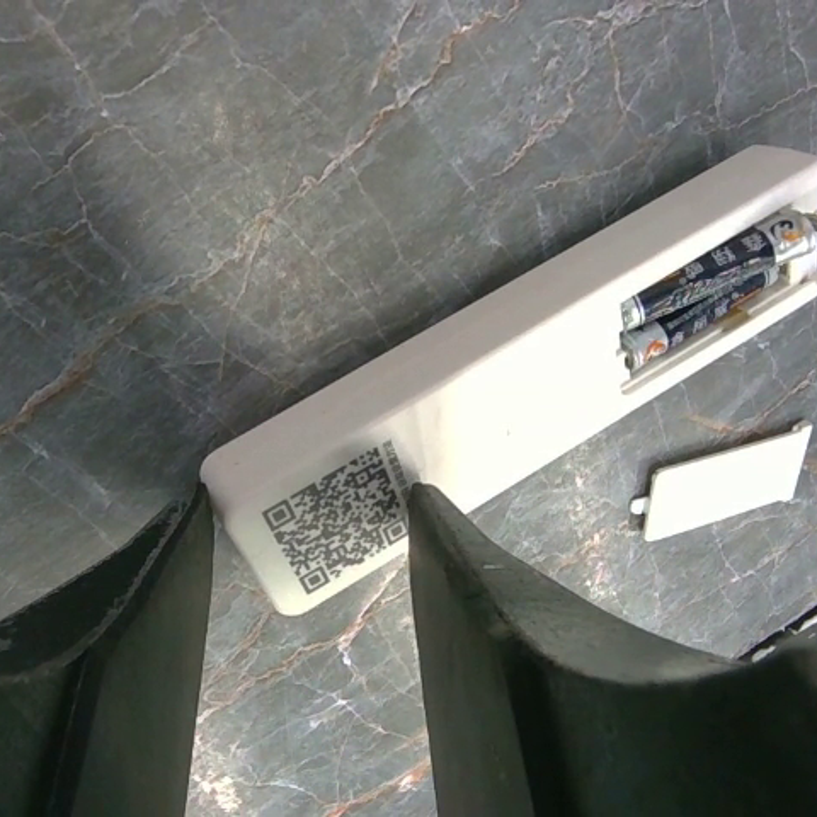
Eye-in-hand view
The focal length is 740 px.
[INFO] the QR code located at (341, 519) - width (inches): 1.1
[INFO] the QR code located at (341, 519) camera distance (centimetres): 14.3
